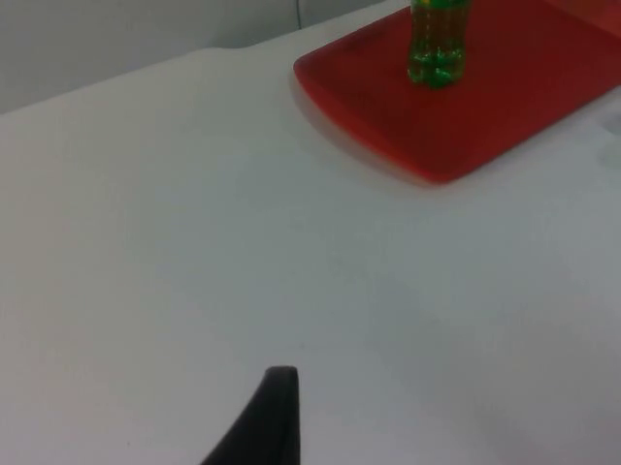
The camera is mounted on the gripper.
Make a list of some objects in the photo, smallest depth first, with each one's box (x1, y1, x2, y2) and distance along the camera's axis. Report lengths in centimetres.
1. green bottle: [409, 0, 472, 88], 62.0 cm
2. red tray: [295, 0, 621, 183], 66.5 cm

